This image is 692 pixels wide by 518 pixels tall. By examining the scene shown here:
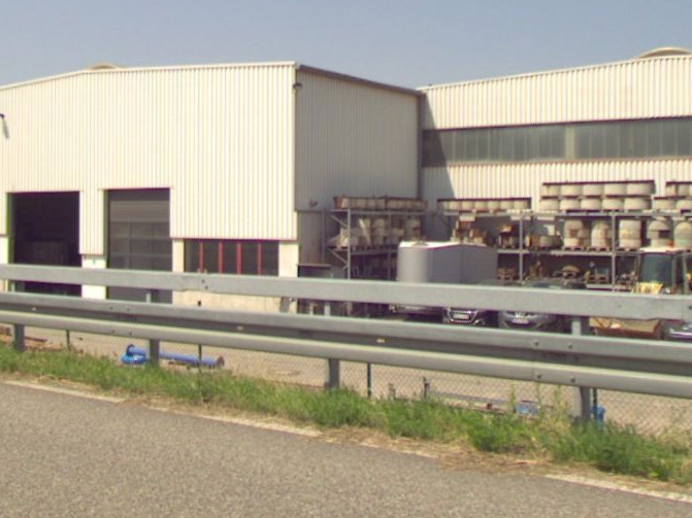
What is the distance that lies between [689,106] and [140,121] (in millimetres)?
19579

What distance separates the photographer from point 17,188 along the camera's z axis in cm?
4203

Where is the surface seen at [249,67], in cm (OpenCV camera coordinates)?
(-339, -648, 3528)

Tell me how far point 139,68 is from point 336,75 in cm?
766

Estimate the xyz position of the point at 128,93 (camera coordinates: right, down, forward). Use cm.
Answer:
(-833, -616, 3840)

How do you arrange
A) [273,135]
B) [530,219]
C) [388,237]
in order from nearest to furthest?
[273,135], [388,237], [530,219]

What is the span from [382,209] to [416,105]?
22.2 feet

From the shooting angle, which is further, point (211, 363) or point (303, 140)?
point (303, 140)

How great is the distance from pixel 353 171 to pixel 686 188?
445 inches

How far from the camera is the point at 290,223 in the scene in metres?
34.6

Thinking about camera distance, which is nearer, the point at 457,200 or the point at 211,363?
the point at 211,363

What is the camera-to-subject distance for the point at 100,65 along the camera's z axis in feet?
133

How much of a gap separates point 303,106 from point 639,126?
1213 cm

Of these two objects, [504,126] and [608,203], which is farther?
[504,126]

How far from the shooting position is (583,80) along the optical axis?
126 feet

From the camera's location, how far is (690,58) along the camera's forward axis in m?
36.5

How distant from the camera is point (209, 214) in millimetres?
36441

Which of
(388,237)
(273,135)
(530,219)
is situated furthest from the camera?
(530,219)

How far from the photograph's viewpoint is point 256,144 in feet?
116

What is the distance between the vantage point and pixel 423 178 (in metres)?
42.1

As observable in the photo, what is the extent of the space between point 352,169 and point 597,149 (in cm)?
892

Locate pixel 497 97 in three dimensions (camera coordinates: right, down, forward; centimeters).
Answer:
(579, -613, 4027)

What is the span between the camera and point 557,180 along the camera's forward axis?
3915cm
